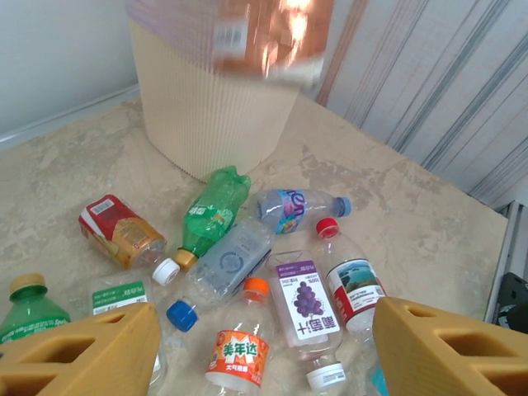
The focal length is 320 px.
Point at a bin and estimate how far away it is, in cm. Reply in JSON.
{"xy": [206, 115], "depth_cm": 41.2}
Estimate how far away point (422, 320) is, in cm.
7.4
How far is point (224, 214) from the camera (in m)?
0.43
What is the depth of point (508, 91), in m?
0.58
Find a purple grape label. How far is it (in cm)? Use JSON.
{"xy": [301, 301], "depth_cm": 38.3}
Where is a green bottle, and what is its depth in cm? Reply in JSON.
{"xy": [213, 208], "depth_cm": 42.3}
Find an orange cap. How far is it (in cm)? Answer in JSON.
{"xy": [256, 286], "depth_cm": 37.9}
